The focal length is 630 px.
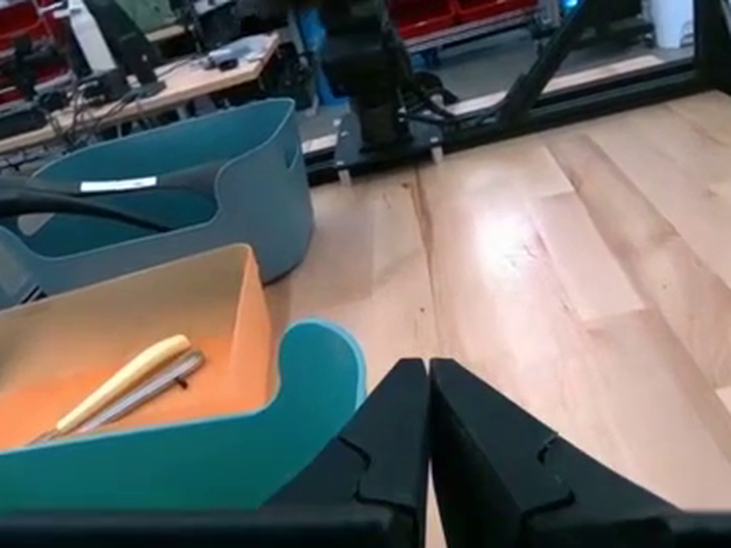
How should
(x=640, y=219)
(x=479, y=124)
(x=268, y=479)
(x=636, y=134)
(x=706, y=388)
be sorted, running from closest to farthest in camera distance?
(x=268, y=479)
(x=706, y=388)
(x=640, y=219)
(x=636, y=134)
(x=479, y=124)

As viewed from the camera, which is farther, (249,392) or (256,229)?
(256,229)

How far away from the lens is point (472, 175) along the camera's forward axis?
2.205ft

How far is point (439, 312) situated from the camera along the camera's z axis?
0.463 meters

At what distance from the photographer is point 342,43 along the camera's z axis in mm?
658

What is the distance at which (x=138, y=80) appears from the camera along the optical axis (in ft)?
7.935

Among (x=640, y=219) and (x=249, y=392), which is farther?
(x=640, y=219)

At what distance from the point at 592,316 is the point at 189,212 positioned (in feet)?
1.291

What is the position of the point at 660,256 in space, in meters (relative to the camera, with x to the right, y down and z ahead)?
(0.213, -0.013, 0.450)

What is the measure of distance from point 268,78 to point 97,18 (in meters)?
1.050

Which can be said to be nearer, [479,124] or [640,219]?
[640,219]

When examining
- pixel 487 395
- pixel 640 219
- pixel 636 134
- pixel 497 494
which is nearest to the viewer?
pixel 497 494

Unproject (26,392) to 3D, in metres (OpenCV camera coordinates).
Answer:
(-0.281, 0.098, 0.517)

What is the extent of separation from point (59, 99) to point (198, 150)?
6.971 ft

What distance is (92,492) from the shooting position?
1.037 feet

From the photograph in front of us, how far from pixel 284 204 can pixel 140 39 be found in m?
2.511

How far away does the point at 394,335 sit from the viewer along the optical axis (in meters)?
0.453

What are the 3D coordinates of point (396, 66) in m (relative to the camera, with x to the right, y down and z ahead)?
(0.033, -0.222, 0.675)

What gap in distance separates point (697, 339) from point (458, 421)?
1.128 feet

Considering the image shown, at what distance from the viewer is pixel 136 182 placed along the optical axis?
1.980 ft

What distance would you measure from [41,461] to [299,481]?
301 millimetres

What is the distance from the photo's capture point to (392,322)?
46.8 centimetres

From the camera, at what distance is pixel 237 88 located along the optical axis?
216.8 cm
